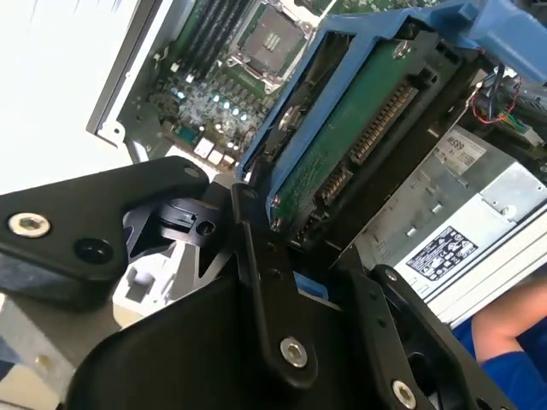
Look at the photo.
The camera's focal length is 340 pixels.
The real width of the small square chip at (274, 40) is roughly 5.7 centimeters.
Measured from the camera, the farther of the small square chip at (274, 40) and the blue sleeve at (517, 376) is the blue sleeve.
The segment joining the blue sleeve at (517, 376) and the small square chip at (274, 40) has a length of 90.9 centimeters.
